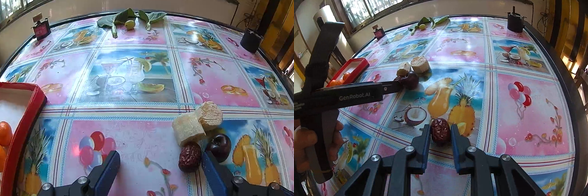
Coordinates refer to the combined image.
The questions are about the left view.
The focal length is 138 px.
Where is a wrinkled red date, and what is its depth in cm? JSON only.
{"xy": [189, 159], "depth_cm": 10.9}
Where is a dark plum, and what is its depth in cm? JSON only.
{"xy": [219, 147], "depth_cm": 11.3}
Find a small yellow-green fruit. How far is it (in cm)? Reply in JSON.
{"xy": [130, 24], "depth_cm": 24.8}
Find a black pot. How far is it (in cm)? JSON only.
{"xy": [251, 41], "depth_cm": 27.0}
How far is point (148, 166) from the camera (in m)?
0.116
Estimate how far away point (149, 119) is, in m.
0.142
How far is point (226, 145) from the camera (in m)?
0.113
